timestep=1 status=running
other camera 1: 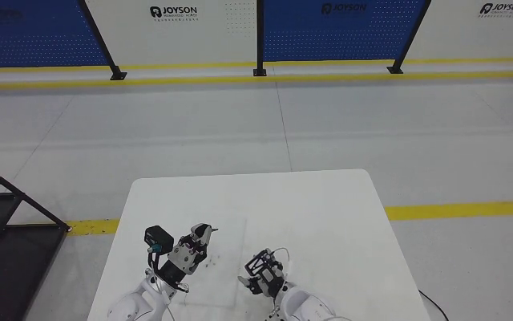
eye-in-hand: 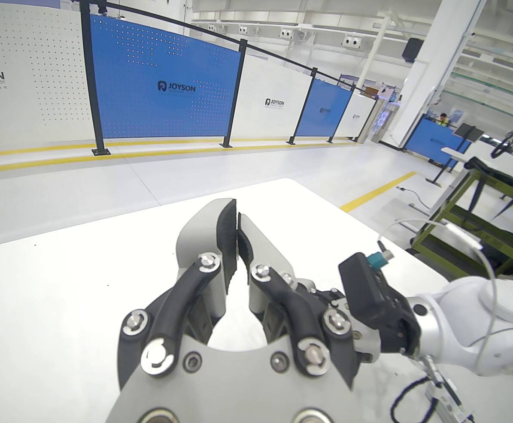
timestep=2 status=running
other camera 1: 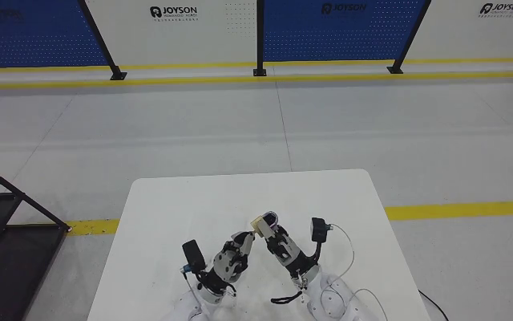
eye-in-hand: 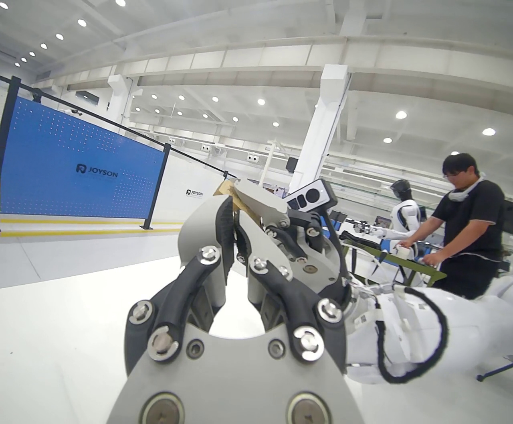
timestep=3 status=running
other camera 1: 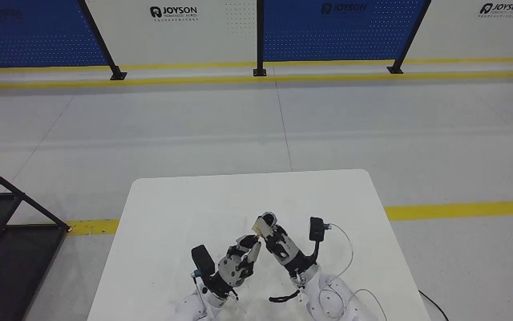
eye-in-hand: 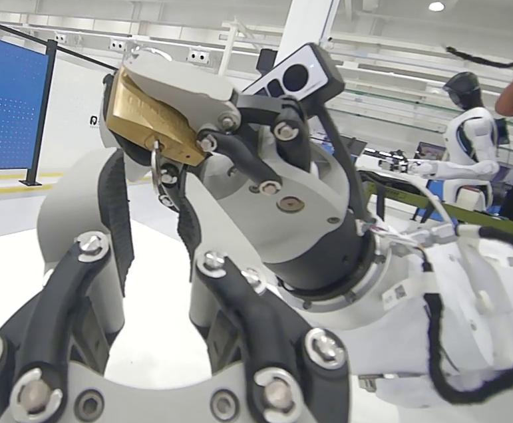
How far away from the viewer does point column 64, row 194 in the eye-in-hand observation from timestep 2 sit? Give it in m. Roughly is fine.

1.7 metres

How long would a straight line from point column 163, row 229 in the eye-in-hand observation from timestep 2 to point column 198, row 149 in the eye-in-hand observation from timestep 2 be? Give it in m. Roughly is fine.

5.2 metres

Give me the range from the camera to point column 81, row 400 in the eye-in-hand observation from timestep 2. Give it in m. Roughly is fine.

0.2 metres

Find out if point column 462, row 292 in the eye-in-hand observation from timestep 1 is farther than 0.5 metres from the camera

no

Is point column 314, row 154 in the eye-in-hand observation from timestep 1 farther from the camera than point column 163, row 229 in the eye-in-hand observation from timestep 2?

yes

